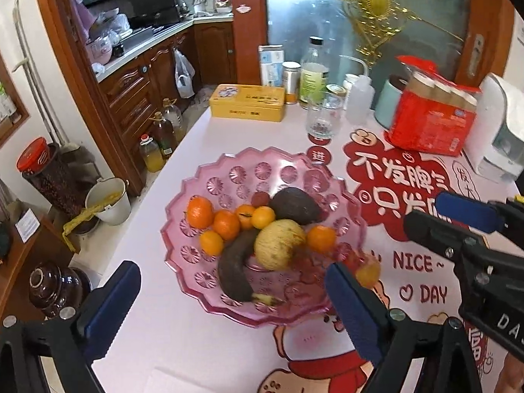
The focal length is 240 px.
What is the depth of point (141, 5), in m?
1.44
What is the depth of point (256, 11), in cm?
47.5
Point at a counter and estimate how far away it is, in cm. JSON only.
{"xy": [193, 342], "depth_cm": 27.2}
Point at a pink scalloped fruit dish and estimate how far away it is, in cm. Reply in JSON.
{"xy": [189, 246], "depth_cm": 31.8}
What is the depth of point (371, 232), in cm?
34.7
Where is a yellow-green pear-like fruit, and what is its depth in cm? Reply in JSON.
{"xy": [280, 244], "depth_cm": 28.1}
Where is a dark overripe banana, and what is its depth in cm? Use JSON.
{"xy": [237, 269], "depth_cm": 28.4}
